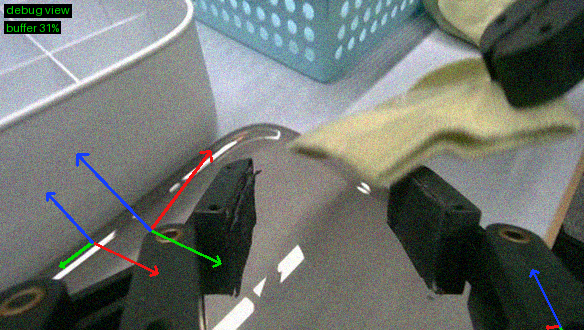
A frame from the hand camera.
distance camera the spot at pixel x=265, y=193 About 16.7 centimetres
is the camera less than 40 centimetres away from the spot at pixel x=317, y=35 Yes
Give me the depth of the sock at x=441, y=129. About 8.9 centimetres
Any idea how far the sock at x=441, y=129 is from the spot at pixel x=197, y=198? About 12.7 centimetres
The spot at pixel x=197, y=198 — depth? About 16.6 centimetres
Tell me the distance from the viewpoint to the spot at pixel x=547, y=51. About 7.4 centimetres
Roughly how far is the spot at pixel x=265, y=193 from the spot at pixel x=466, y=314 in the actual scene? About 11.0 centimetres
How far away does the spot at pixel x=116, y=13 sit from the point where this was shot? About 22.1 centimetres
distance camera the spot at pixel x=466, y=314 About 12.8 centimetres
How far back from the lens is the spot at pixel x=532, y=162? About 17.6 centimetres
